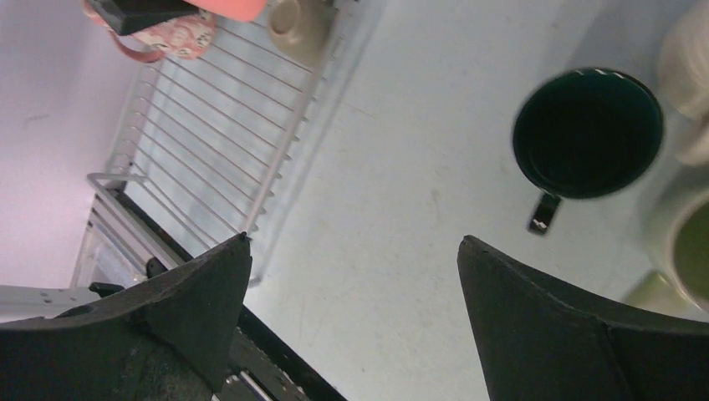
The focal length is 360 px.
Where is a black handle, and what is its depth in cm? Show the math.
Pixel: (550, 200)
Opposite edges: (535, 233), (553, 195)
Span in the image = sqrt((553 - 535)^2 + (233 - 195)^2) = 42 px
Real span: about 3.1 cm
Depth = focal length * real span / span in the image = 360 * 3.1 / 42 = 26.6 cm
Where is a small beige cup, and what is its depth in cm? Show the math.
Pixel: (298, 17)
Opposite edges: (268, 19), (327, 37)
Span in the image = sqrt((327 - 268)^2 + (37 - 19)^2) = 62 px
Real span: about 5.9 cm
Depth = focal length * real span / span in the image = 360 * 5.9 / 62 = 34.3 cm
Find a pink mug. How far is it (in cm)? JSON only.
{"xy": [181, 37], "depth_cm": 43.3}
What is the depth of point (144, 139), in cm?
61.2
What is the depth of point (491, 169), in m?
0.348
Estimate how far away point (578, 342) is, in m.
0.069
